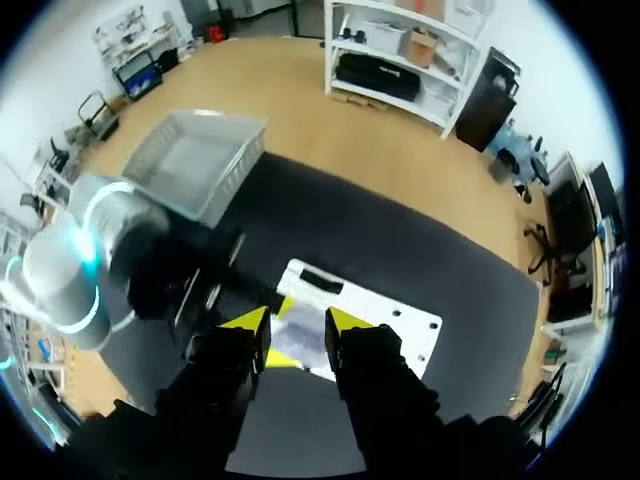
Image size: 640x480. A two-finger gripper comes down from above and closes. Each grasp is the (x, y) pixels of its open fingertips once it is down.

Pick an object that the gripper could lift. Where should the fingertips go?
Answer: [[315, 294], [325, 272]]

